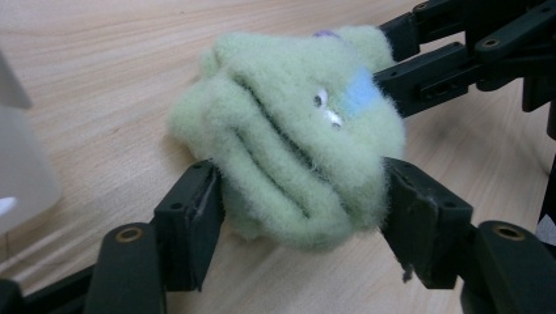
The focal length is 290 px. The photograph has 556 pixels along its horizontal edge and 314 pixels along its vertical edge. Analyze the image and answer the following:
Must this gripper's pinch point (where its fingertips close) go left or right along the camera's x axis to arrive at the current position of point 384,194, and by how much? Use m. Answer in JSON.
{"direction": "right", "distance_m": 0.022}

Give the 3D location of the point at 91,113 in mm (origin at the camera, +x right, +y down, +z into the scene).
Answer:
(-73, -17, 110)

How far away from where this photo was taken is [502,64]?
116 mm

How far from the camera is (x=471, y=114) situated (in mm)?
224

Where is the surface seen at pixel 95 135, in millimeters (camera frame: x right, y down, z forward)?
(-70, -8, 107)

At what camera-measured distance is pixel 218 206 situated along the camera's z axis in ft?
0.286

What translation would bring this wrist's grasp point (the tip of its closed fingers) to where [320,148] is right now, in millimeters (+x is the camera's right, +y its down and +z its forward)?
(3, -10, -32)

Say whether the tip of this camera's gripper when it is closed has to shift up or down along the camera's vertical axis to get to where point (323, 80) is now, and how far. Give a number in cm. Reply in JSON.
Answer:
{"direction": "up", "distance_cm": 3.4}

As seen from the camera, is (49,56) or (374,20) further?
(374,20)

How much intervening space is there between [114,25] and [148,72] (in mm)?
29

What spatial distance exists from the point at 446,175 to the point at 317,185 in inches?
5.37

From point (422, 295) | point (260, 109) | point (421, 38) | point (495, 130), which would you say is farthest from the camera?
point (495, 130)

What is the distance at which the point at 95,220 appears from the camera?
9.6cm

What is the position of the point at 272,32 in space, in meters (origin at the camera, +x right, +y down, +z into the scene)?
(-0.004, -0.077, 0.173)

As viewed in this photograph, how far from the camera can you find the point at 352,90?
104mm

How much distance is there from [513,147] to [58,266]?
0.968 ft

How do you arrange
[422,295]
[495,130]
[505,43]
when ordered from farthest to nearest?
[495,130]
[422,295]
[505,43]

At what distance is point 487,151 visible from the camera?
21.0 cm

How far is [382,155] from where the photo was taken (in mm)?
90

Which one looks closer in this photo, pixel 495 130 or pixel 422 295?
pixel 422 295

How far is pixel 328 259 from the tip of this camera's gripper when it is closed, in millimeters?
40

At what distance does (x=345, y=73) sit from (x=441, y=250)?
6.6cm

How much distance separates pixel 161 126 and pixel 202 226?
0.209ft

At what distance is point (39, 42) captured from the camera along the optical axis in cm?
11.4

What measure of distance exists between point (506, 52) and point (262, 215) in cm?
11.7

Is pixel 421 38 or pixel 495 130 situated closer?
pixel 421 38

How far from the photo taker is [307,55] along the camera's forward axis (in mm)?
99
